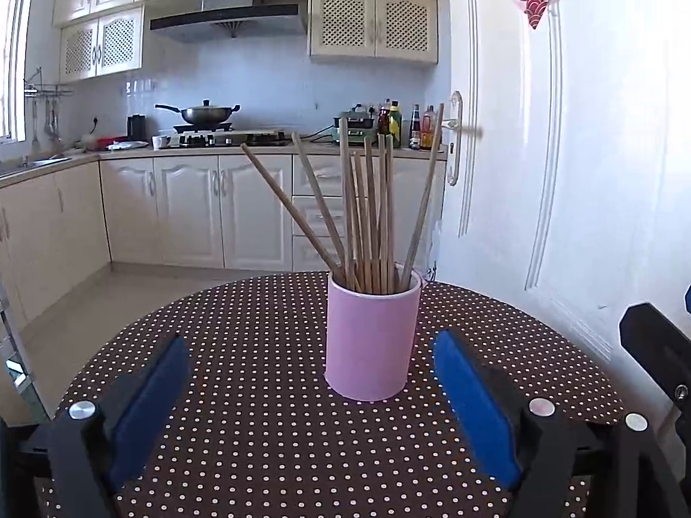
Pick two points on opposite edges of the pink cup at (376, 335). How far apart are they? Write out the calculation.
Real size ≈ 7.3 cm
Edge pixels: (326, 333), (414, 337)
Apparent size = √((414 − 326)² + (337 − 333)²) = 88 px
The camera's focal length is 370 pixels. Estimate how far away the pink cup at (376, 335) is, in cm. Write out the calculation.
Depth = focal length × real size / apparent size = 370 × 7.3 / 88 = 30.7 cm
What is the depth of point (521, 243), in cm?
62.1
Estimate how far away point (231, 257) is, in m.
2.05
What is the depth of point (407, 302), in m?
0.28
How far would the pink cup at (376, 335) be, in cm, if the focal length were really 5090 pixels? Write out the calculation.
Depth = focal length × real size / apparent size = 5090 × 7.3 / 88 = 422.2 cm
